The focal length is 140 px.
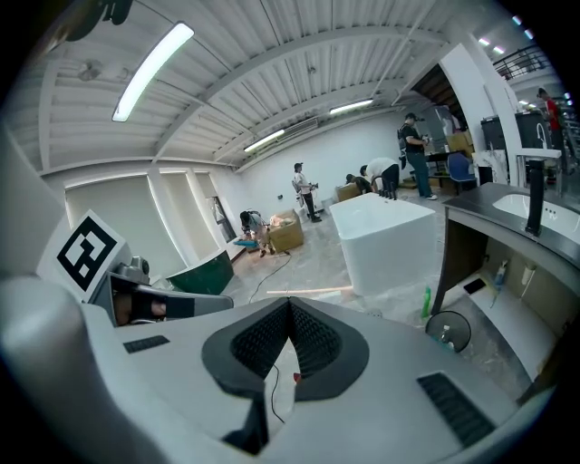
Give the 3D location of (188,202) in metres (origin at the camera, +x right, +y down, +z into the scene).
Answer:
(-2.269, -0.658, 2.636)

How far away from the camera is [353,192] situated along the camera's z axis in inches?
140.54

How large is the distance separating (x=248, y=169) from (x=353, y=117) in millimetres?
3910

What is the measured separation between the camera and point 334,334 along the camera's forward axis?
0.061m

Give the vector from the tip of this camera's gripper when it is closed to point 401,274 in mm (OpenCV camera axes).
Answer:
(914, 288, 782)

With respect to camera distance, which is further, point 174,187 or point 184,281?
point 174,187

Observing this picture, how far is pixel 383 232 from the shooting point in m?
0.820

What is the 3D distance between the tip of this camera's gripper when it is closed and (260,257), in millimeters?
2879

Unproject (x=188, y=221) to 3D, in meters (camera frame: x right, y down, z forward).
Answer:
(-2.161, -0.220, 2.570)

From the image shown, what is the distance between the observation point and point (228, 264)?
98.30 inches

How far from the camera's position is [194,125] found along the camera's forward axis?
1825mm

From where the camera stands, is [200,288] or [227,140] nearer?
[200,288]

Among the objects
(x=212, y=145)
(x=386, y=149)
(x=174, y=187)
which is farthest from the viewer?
(x=386, y=149)

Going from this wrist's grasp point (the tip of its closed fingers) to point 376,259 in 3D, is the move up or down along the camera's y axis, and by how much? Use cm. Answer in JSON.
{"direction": "down", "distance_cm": 15.2}

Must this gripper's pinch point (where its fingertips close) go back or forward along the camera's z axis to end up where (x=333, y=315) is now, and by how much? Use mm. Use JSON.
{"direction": "back", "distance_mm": 30}

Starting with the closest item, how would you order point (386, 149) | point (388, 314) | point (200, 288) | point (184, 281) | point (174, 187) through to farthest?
1. point (388, 314)
2. point (184, 281)
3. point (200, 288)
4. point (174, 187)
5. point (386, 149)

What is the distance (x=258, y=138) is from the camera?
3.232 meters

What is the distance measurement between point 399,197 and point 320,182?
94.86 inches

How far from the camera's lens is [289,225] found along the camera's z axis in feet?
8.477

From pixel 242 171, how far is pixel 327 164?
3.054 m

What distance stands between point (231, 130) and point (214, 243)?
272.9 cm

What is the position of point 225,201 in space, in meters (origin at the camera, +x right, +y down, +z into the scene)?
(-1.885, -0.892, 3.782)

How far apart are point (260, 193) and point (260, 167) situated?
3.092 feet

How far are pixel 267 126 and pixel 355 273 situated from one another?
3505mm

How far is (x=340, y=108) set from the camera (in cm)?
248.8

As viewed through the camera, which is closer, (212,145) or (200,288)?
(200,288)

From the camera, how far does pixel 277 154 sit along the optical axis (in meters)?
4.273
